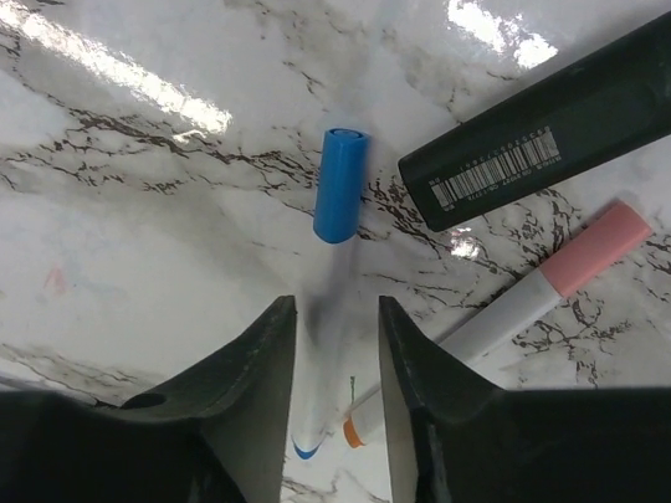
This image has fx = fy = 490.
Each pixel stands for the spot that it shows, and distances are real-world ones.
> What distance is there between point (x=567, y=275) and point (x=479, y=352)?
Estimated: 1.5 in.
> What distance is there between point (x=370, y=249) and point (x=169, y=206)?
Estimated: 2.5 in.
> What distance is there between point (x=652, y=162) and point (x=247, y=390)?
Estimated: 4.9 in.
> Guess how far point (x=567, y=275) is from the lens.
5.5 in, roughly.
